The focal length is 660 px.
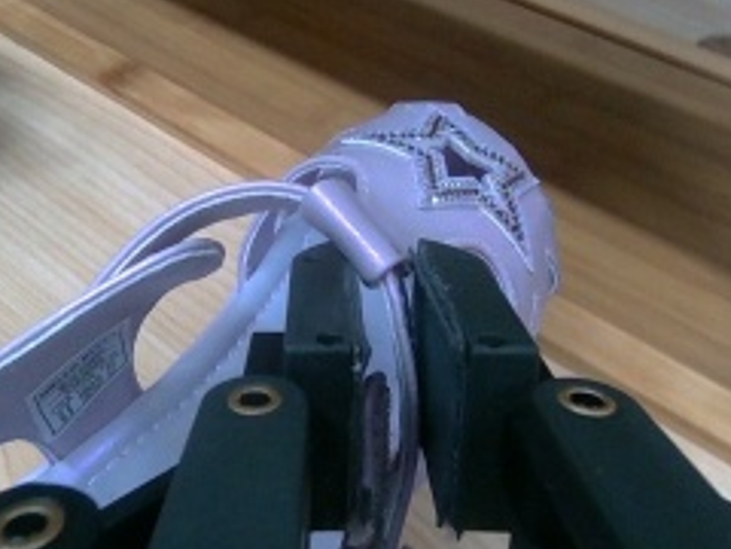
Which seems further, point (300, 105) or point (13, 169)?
point (300, 105)

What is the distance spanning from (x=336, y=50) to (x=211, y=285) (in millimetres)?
160

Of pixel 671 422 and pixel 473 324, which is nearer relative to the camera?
pixel 473 324

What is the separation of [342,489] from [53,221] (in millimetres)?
220

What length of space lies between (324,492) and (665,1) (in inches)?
16.71

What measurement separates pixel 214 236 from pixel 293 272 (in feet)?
0.550

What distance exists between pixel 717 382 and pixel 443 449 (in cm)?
18.3

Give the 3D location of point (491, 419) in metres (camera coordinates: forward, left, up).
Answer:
(0.079, -0.015, -0.017)

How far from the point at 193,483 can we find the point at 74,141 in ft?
0.875

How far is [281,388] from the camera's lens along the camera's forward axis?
74 mm

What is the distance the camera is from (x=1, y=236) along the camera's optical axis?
9.80 inches

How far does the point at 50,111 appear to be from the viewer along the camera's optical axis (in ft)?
0.979

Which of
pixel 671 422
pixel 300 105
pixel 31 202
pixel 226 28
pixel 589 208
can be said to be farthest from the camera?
pixel 226 28

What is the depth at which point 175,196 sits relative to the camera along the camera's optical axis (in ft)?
0.889

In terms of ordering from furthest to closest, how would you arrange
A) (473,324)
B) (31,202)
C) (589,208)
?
(589,208)
(31,202)
(473,324)

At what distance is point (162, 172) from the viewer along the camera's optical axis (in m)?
0.280

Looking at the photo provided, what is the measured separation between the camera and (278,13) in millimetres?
359

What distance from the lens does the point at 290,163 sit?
27.5 cm

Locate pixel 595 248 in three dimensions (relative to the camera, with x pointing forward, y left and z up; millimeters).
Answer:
(268, -90, 10)

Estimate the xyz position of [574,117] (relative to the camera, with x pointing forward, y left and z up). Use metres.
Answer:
(0.320, -0.098, 0.074)

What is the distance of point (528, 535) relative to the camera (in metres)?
0.077

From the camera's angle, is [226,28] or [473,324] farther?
[226,28]

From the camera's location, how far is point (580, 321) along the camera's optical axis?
0.779ft
